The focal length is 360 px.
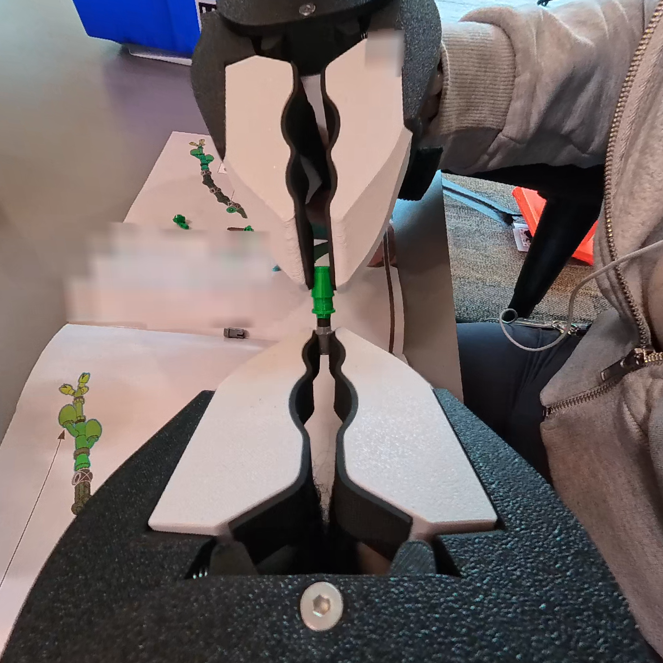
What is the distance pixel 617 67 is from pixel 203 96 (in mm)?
254

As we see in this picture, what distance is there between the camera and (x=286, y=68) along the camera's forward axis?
0.134 m

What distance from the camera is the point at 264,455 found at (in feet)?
0.245

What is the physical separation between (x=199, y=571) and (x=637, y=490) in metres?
0.223

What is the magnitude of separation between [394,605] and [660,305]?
21.7 centimetres

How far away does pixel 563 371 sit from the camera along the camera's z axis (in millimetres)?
266

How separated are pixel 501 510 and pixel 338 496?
30 millimetres

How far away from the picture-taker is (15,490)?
135 mm

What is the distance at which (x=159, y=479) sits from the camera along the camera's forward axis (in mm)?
70

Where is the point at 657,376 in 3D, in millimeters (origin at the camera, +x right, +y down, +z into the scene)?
(155, 23, 175)

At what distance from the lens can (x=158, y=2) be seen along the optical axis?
1.080 feet

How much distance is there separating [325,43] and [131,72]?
0.305 m

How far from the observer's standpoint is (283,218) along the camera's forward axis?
11.3 centimetres

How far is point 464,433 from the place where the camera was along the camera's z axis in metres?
0.081

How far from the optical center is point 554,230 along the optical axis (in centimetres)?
41.0

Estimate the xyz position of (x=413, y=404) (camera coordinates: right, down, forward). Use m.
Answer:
(0.020, 0.019, 0.089)

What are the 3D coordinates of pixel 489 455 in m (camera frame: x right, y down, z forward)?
(0.033, 0.027, 0.075)
